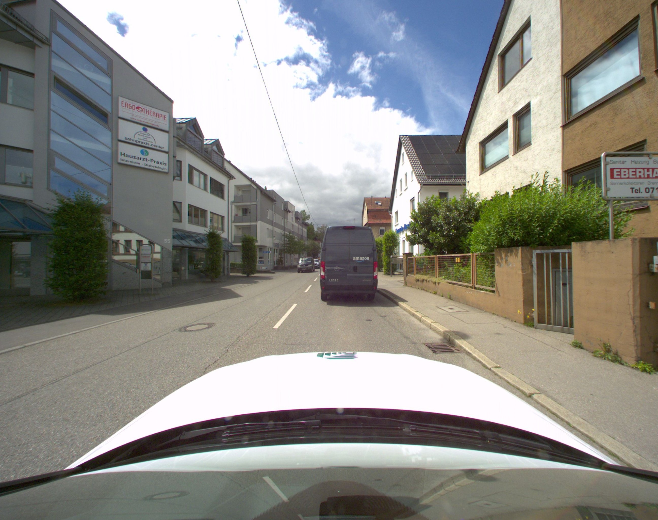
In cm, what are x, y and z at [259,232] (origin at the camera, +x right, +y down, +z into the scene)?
(-1046, -367, 3489)

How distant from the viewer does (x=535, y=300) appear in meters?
4.95

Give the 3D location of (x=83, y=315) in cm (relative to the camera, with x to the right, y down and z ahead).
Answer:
(-710, 159, 698)

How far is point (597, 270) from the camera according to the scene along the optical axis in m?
3.61

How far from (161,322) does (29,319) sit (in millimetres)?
3405

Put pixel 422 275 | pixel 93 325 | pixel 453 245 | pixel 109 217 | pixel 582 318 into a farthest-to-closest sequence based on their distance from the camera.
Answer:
pixel 109 217
pixel 422 275
pixel 453 245
pixel 93 325
pixel 582 318

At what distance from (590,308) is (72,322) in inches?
429

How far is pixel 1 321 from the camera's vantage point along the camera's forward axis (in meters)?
6.28

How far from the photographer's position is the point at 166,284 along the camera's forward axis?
12.9 meters

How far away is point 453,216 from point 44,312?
45.0 feet

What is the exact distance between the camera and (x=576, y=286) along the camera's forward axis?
393 cm

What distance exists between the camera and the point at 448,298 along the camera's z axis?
818 centimetres

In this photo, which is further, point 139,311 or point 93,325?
point 139,311

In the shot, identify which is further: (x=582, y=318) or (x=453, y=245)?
(x=453, y=245)

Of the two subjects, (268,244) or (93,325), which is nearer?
(93,325)

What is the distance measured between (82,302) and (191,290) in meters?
4.27

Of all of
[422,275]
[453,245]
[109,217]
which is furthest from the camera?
[109,217]

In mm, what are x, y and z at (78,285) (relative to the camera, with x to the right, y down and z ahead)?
(-8895, 918, 8582)

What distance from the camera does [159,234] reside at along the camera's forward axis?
1276 centimetres

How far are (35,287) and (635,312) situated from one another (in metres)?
17.5

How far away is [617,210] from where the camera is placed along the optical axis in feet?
19.6

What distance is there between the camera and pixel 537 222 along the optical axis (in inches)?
199

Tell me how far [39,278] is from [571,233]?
17.7 metres
